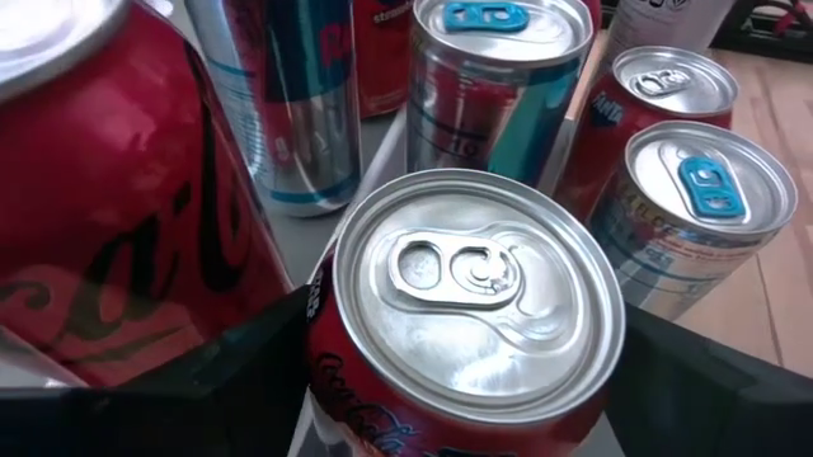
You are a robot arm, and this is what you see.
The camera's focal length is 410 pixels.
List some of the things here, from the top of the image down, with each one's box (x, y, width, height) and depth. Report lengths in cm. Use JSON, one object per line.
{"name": "silver blue can", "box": [408, 0, 185, 187], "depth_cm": 10.8}
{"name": "silver blue can", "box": [185, 0, 176, 217], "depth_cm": 13.1}
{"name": "silver blue can", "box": [588, 121, 210, 199], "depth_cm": 12.6}

